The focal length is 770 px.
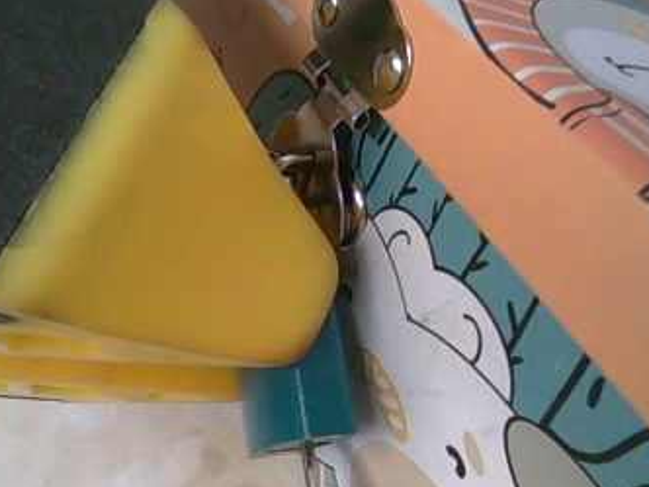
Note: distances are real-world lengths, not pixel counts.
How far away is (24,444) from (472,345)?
6.94 inches

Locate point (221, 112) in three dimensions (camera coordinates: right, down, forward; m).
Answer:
(-0.011, -0.013, 0.080)

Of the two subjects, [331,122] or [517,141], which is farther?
[331,122]

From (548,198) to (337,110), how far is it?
1.58 inches

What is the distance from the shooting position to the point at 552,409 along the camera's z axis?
7.4cm

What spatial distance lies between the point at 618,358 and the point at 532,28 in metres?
0.04

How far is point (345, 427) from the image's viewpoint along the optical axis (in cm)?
9.5

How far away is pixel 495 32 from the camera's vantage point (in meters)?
0.08

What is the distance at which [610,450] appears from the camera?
68mm

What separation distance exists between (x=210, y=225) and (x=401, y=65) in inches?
1.09

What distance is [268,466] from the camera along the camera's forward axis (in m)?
0.20

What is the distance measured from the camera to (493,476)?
81mm

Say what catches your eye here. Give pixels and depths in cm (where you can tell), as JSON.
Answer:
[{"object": "hasp", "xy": [362, 28], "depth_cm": 9.0}, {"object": "padlock", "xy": [292, 398], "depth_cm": 9.5}, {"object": "tin", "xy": [634, 100], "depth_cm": 7.4}, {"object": "key", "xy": [311, 478]}]

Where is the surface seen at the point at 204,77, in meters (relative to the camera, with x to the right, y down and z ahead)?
(-0.012, -0.017, 0.078)

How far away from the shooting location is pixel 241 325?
0.276ft

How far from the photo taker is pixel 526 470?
76 millimetres

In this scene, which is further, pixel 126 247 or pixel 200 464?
pixel 200 464

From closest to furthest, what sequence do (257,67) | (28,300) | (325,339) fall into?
(28,300) → (325,339) → (257,67)
